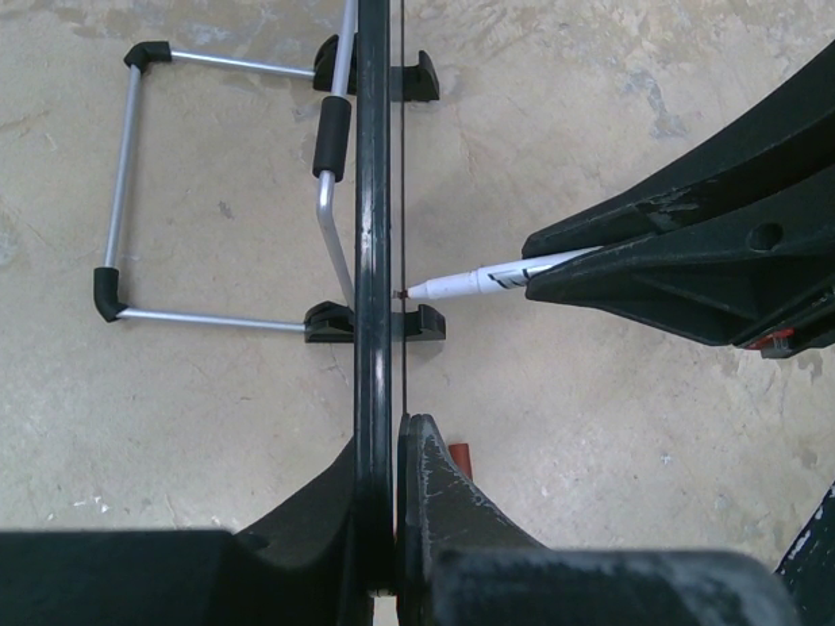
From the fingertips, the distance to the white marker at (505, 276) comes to 8.9 cm.
